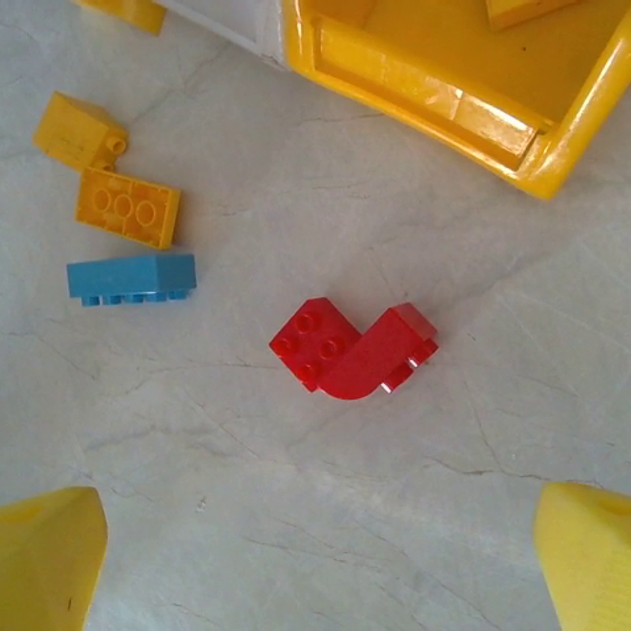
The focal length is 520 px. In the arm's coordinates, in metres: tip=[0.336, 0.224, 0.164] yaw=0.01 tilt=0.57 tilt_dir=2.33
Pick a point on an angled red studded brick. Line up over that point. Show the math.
Angled red studded brick: at (352, 349)
Where the gripper would land: (451, 376)
Error right in the picture ≈ -0.035 m
Error up in the picture ≈ 0.014 m
Picture right, in the arm's axes = (cos(yaw), sin(yaw)) = (cos(0.01), sin(0.01)) = (1.000, 0.010)
Picture up, in the arm's axes = (-sin(yaw), cos(yaw)) = (-0.010, 1.000)
Move = error right × picture right + error up × picture up = -0.035 × (1.000, 0.010) + 0.014 × (-0.010, 1.000) = (-0.035, 0.014) m
Goal = tip + move = (0.336, 0.224) + (-0.035, 0.014) = (0.301, 0.238) m
Length of the move = √((-0.035)² + 0.014²) = 0.038 m
Already lined up (within 0.02 m)? 0.038 ≥ 0.02, so no
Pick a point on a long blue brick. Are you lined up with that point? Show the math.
Long blue brick: at (132, 279)
Where the gripper would land: (451, 376)
Error right in the picture ≈ -0.154 m
Error up in the picture ≈ 0.047 m
Picture right, in the arm's axes = (cos(yaw), sin(yaw)) = (cos(0.01), sin(0.01)) = (1.000, 0.010)
Picture up, in the arm's axes = (-sin(yaw), cos(yaw)) = (-0.010, 1.000)
Move = error right × picture right + error up × picture up = -0.154 × (1.000, 0.010) + 0.047 × (-0.010, 1.000) = (-0.154, 0.045) m
Goal = tip + move = (0.336, 0.224) + (-0.154, 0.045) = (0.182, 0.269) m
Length of the move = √((-0.154)² + 0.045²) = 0.160 m
Lined up (within 0.02 m)? 0.160 ≥ 0.02, so no
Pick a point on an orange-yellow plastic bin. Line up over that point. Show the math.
Orange-yellow plastic bin: at (421, 99)
Where the gripper would land: (451, 376)
Error right in the picture ≈ -0.004 m
Error up in the picture ≈ 0.108 m
Picture right, in the arm's axes = (cos(yaw), sin(yaw)) = (cos(0.01), sin(0.01)) = (1.000, 0.010)
Picture up, in the arm's axes = (-sin(yaw), cos(yaw)) = (-0.010, 1.000)
Move = error right × picture right + error up × picture up = -0.004 × (1.000, 0.010) + 0.108 × (-0.010, 1.000) = (-0.005, 0.108) m
Goal = tip + move = (0.336, 0.224) + (-0.005, 0.108) = (0.331, 0.332) m
Length of the move = √((-0.005)² + 0.108²) = 0.108 m
Already lined up (within 0.02 m)? 0.108 ≥ 0.02, so no
